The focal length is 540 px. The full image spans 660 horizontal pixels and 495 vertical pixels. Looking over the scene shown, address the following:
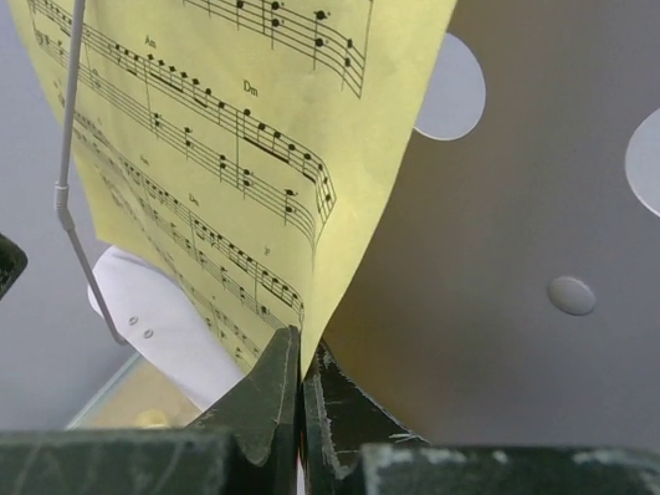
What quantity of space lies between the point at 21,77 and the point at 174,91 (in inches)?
21.75

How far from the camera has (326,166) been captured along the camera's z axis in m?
0.108

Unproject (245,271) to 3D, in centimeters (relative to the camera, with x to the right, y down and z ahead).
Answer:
(-2.6, 0.7, 16.2)

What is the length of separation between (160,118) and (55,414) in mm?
740

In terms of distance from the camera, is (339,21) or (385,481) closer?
(385,481)

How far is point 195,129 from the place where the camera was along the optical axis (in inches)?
5.83

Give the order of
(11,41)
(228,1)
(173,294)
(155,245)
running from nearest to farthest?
(228,1), (155,245), (173,294), (11,41)

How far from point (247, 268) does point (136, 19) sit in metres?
0.074

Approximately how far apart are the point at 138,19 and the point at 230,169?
0.047 metres

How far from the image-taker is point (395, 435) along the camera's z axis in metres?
0.075

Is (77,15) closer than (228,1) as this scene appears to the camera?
No

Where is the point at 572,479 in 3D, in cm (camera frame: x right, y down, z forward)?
(1.5, 1.4, 3.3)

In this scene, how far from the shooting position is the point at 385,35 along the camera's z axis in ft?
0.277

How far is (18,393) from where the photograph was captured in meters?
0.687

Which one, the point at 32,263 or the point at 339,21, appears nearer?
the point at 339,21

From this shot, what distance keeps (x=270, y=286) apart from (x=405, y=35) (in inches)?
3.44

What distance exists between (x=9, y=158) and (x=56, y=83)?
477mm

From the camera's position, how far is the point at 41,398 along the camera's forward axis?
0.722 meters

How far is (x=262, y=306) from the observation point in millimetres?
163

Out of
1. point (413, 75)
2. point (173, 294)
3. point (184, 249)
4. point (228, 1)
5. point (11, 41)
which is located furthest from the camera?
point (11, 41)

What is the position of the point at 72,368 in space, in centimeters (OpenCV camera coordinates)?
(-37.3, 17.6, 75.4)

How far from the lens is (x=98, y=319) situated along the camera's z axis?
0.775 metres

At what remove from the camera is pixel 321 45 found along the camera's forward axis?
99 millimetres
